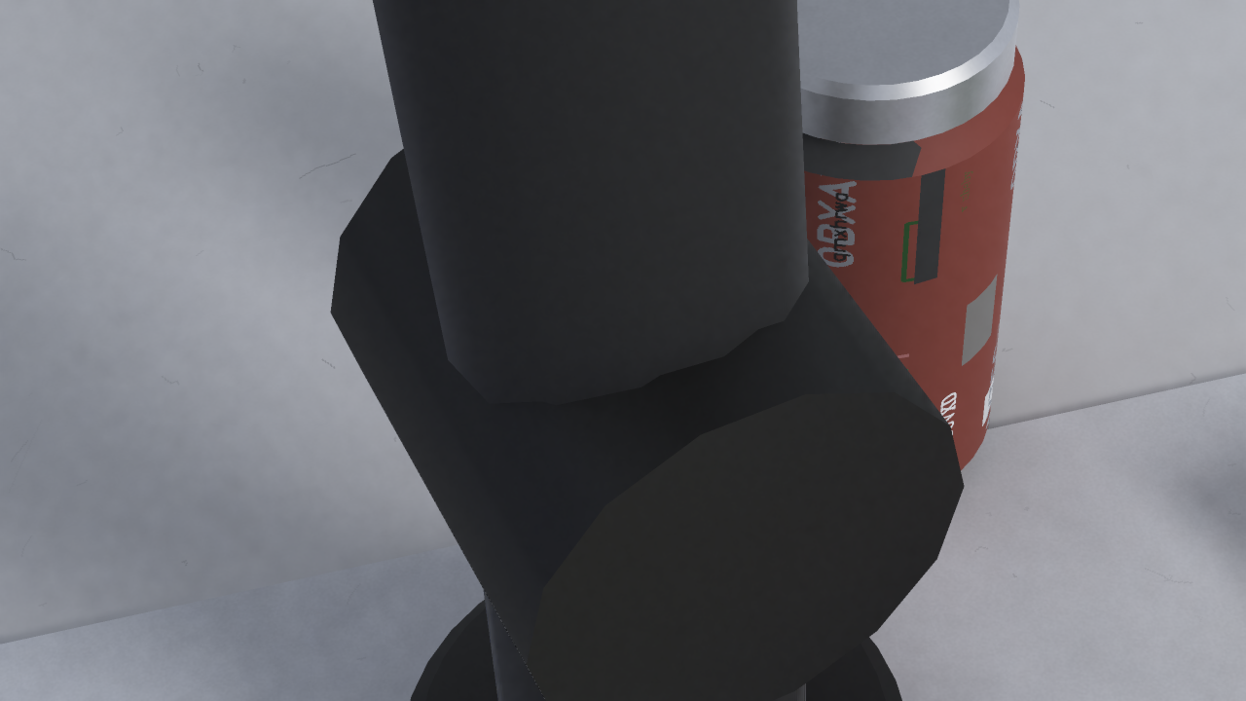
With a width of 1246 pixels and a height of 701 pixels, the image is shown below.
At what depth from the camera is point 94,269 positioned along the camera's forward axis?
0.614 meters

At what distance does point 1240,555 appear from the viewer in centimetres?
53.8

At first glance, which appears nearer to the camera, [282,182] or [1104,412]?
[1104,412]

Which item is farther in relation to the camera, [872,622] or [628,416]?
[872,622]

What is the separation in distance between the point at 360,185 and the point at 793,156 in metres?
0.295

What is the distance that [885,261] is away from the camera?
48.7 cm

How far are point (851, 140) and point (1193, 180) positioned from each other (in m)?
0.182

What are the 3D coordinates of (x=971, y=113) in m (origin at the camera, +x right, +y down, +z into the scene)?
(0.066, -0.045, 0.470)

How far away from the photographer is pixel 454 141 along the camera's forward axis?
0.328 meters

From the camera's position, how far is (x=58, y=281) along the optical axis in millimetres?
612

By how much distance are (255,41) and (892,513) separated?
338 millimetres

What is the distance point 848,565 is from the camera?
387 millimetres

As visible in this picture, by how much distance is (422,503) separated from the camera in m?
0.560

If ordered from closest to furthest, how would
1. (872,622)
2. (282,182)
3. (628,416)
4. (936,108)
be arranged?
1. (628,416)
2. (872,622)
3. (936,108)
4. (282,182)

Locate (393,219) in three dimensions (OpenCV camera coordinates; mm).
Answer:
(-36, -21, 395)

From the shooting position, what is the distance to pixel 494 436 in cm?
36.8

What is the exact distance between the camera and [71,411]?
22.95 inches

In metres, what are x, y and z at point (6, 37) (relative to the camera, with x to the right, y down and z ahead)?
(-0.167, -0.085, 0.675)

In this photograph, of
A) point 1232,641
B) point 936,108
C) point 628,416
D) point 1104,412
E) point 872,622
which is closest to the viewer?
point 628,416

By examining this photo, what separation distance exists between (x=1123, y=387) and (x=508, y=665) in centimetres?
20.3

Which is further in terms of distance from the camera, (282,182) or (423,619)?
(282,182)

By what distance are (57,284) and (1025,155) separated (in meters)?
0.243
